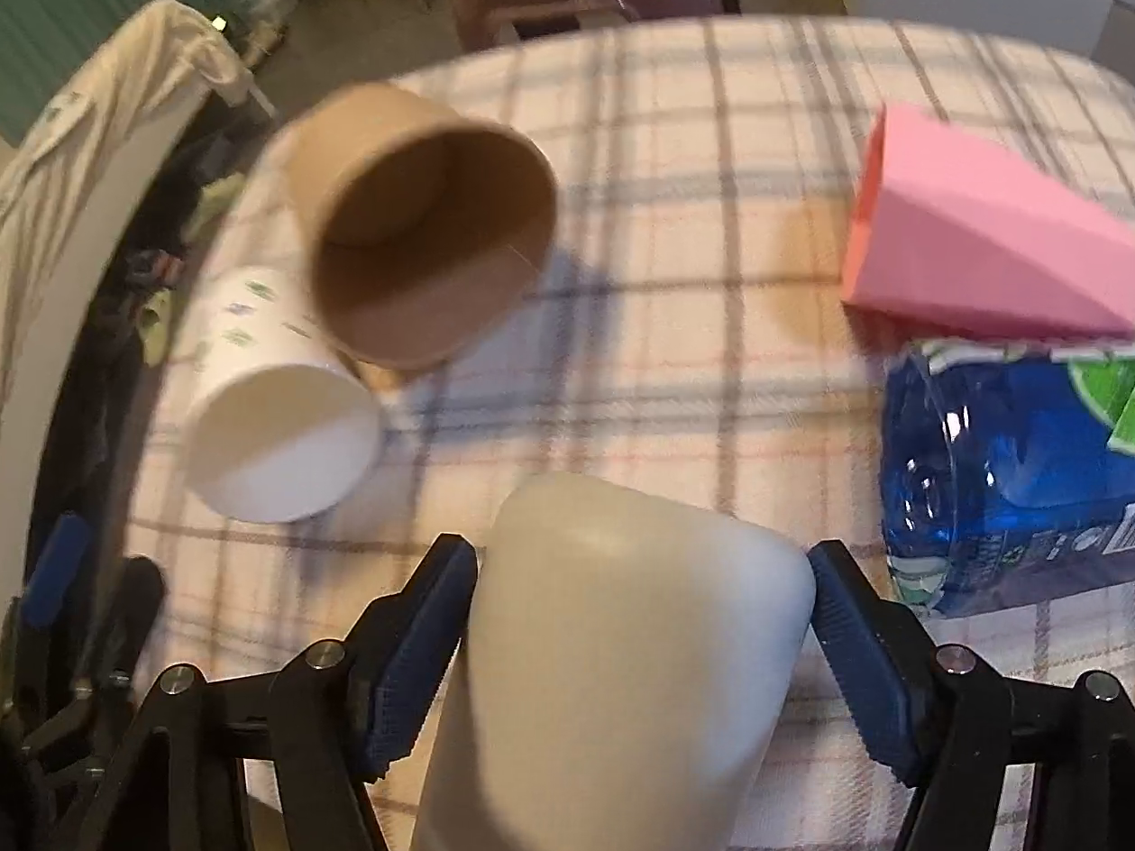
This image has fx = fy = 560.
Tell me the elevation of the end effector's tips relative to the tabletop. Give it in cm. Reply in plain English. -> I'd estimate 3.0 centimetres.
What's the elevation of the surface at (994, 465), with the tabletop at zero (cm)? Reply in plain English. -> It's 6.3 centimetres up.
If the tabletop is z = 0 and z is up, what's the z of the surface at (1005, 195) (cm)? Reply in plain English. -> It's 5.6 centimetres up.
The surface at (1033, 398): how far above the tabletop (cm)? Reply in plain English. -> It's 6.3 centimetres up.
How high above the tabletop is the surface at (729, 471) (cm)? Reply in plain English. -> It's 0.0 centimetres up.
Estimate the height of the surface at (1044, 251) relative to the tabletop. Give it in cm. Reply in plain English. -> It's 5.0 centimetres up.
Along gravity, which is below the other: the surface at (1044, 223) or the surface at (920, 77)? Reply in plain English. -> It's the surface at (920, 77).
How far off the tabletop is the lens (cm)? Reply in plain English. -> The camera is at 16.2 centimetres.
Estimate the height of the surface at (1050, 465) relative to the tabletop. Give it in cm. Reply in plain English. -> It's 6.3 centimetres up.
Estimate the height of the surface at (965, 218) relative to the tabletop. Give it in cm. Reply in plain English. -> It's 5.5 centimetres up.
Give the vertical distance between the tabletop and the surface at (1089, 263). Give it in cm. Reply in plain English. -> Its height is 4.9 centimetres.
